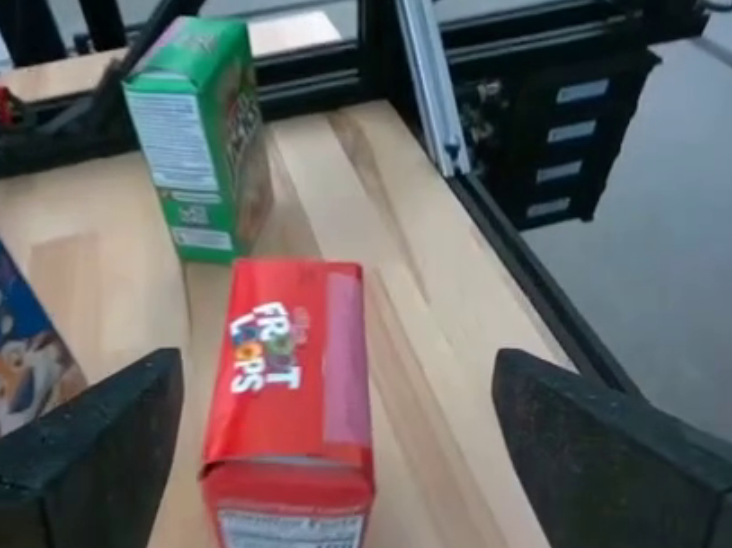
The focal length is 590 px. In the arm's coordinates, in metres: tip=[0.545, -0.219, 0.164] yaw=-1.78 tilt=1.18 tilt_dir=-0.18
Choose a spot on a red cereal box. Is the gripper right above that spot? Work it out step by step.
Red cereal box: pixel (288, 460)
Spot straight below the gripper: (342, 469)
Offset right in the image ~ -0.011 m
Offset up in the image ~ 0.001 m
Image right, in the arm's axes = (cos(yaw), sin(yaw)) = (cos(-1.78), sin(-1.78)) = (-0.208, -0.978)
Image up, in the arm's axes = (-sin(yaw), cos(yaw)) = (0.978, -0.208)
Move = offset right * image right + offset up * image up = -0.011 * (-0.208, -0.978) + 0.001 * (0.978, -0.208) = (0.003, 0.011) m
Target = tip + move = (0.545, -0.219) + (0.003, 0.011) = (0.548, -0.208) m
Length of the move = sqrt(0.003**2 + 0.011**2) = 0.011 m
Lined up (within 0.02 m)? 0.011 < 0.02, so yes
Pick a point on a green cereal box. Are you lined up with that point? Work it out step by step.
Green cereal box: pixel (193, 97)
Spot straight below the gripper: (342, 469)
Offset right in the image ~ -0.056 m
Offset up in the image ~ 0.184 m
Image right, in the arm's axes = (cos(yaw), sin(yaw)) = (cos(-1.78), sin(-1.78)) = (-0.208, -0.978)
Image up, in the arm's axes = (-sin(yaw), cos(yaw)) = (0.978, -0.208)
Move = offset right * image right + offset up * image up = -0.056 * (-0.208, -0.978) + 0.184 * (0.978, -0.208) = (0.192, 0.016) m
Target = tip + move = (0.545, -0.219) + (0.192, 0.016) = (0.737, -0.203) m
Length of the move = sqrt(0.192**2 + 0.016**2) = 0.193 m
Lined up (within 0.02 m)? 0.193 >= 0.02, so no
